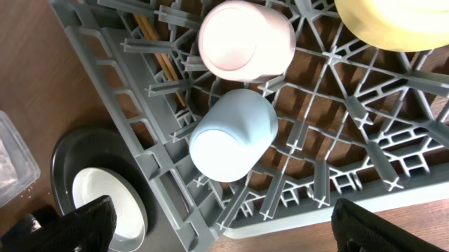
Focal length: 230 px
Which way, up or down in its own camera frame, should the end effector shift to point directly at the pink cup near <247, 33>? Up.
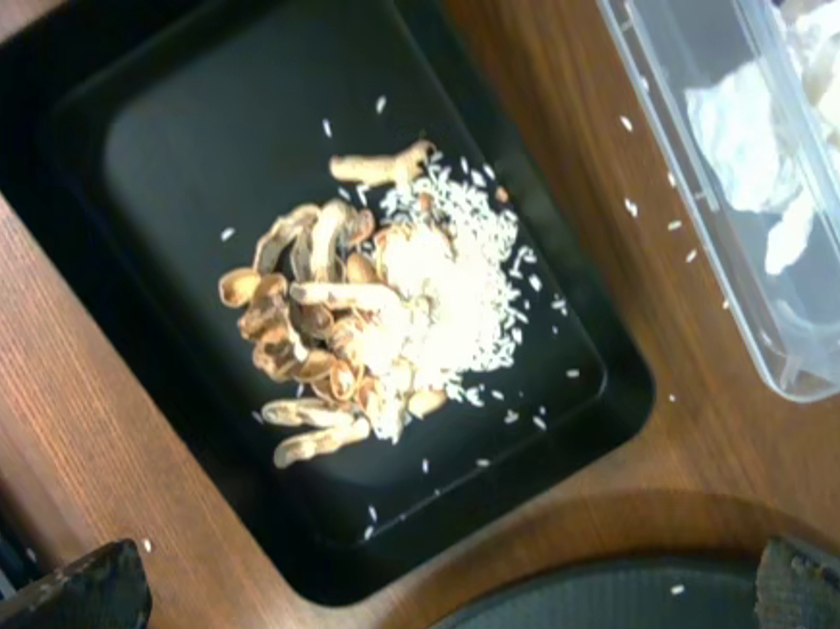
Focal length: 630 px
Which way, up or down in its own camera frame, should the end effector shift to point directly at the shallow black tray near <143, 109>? Up.
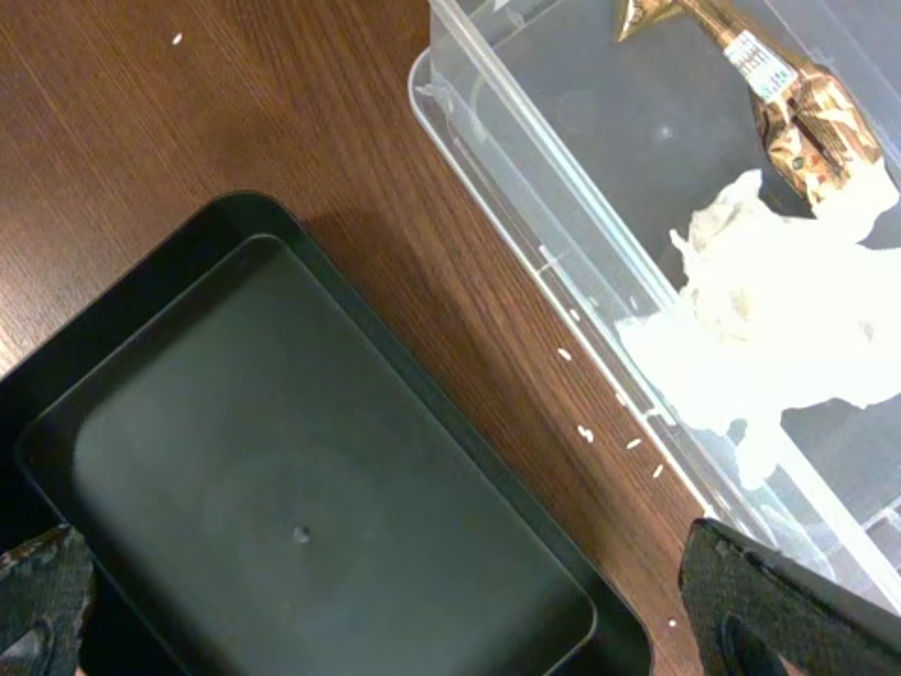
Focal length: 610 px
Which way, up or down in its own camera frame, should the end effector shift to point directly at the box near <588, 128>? Up.
